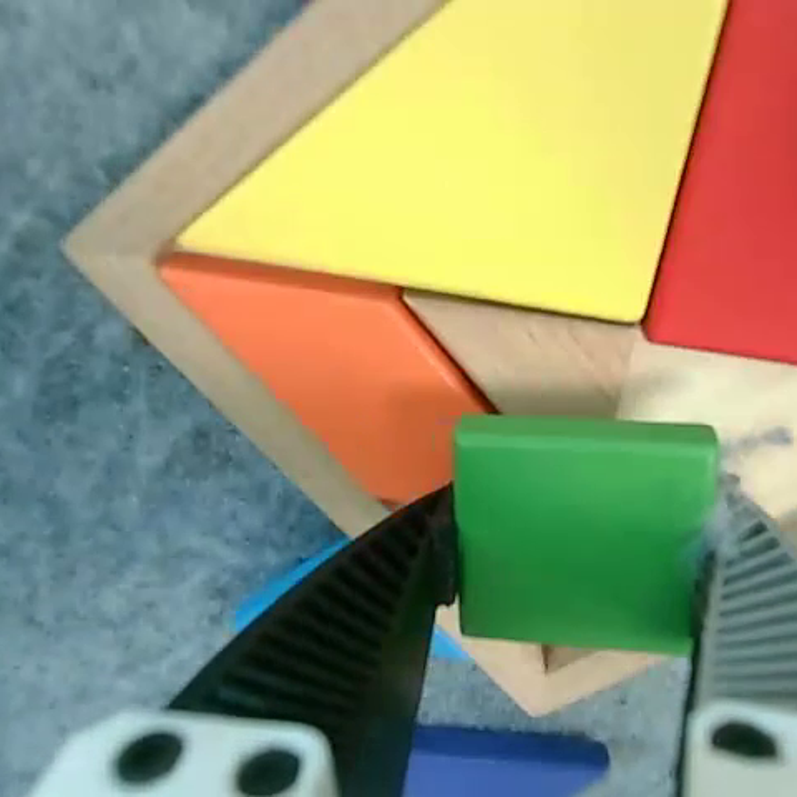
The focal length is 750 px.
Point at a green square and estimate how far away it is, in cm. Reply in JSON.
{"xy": [578, 513], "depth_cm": 10.7}
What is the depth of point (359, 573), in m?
0.10
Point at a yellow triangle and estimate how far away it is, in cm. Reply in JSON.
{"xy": [500, 165], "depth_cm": 10.1}
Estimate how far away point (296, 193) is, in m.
0.10
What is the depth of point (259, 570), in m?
0.15
